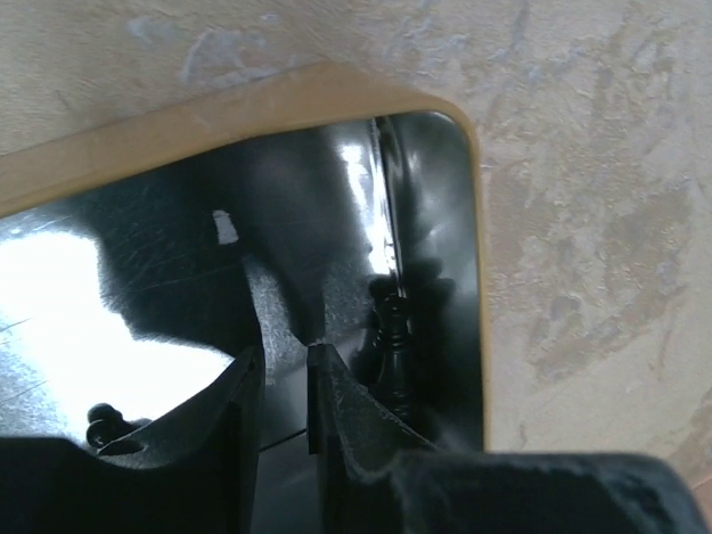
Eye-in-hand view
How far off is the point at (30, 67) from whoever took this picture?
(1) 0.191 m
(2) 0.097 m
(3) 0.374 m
2
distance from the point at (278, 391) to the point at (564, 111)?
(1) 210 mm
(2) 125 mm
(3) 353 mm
2
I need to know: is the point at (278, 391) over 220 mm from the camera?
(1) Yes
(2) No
2
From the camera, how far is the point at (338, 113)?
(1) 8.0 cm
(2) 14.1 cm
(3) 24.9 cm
1
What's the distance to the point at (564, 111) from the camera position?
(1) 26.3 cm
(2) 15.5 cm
2
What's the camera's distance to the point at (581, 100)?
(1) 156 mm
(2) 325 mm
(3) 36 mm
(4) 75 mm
1
